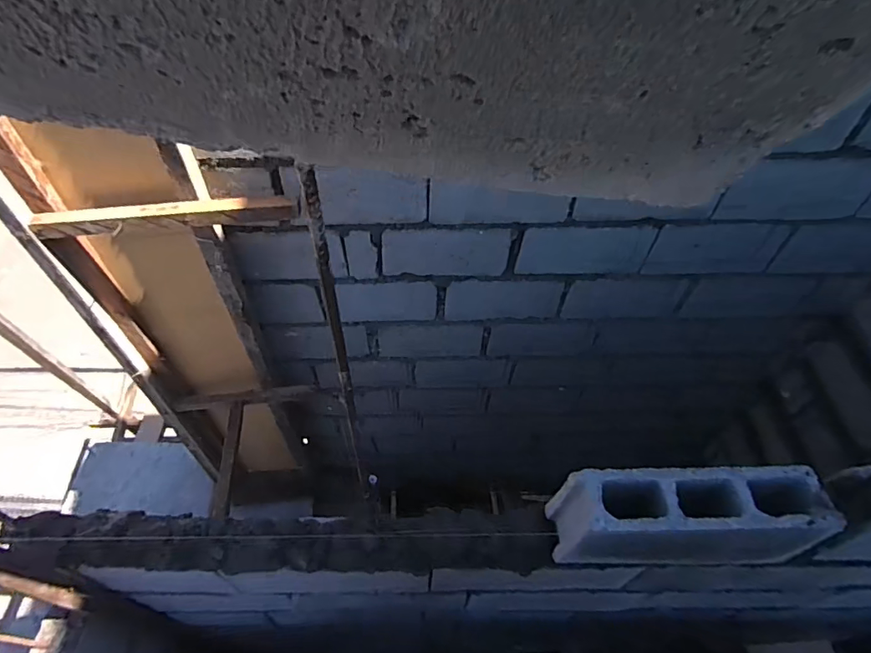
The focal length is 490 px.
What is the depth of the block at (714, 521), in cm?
80.1
